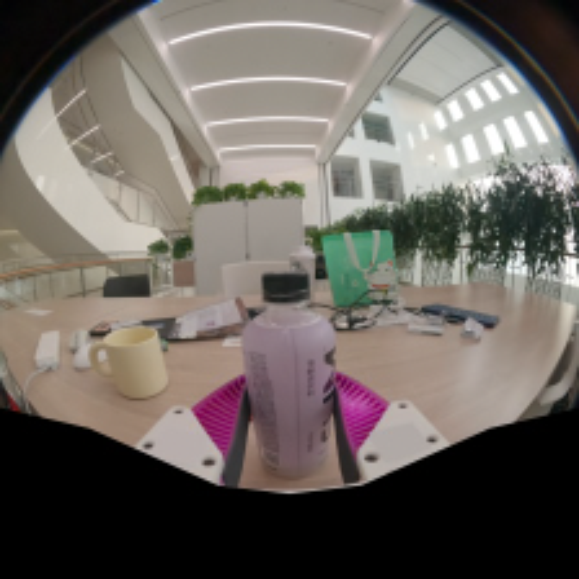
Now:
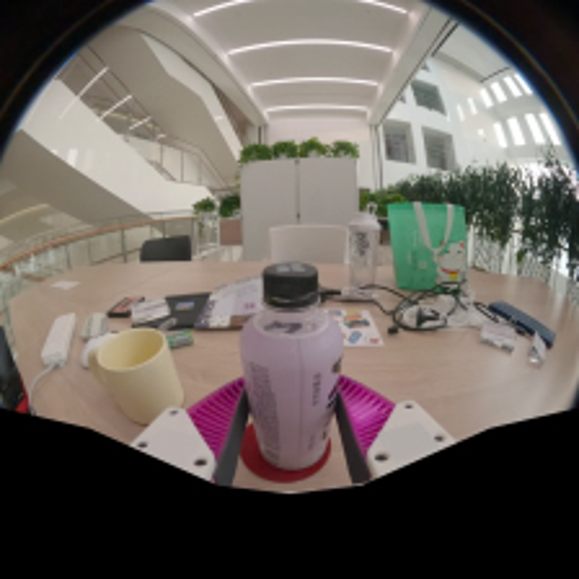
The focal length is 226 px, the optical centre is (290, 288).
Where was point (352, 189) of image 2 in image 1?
[298, 228]
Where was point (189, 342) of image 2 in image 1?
[166, 349]
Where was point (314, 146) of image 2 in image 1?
[262, 187]
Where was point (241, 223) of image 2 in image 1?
[194, 264]
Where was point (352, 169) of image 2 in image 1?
[298, 208]
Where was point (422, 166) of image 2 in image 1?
[369, 200]
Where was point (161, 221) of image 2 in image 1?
[117, 261]
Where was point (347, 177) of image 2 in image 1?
[293, 216]
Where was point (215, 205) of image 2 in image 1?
[169, 247]
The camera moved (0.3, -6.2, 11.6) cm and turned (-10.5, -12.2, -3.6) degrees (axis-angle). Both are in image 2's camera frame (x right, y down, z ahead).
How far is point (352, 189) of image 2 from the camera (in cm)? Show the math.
Match in image 1: (298, 228)
Lens distortion: too large to triangulate
Estimated depth ≈ 264.3 cm
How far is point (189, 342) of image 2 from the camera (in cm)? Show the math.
Match in image 1: (166, 349)
Lens distortion: too large to triangulate
Estimated depth ≈ 35.5 cm
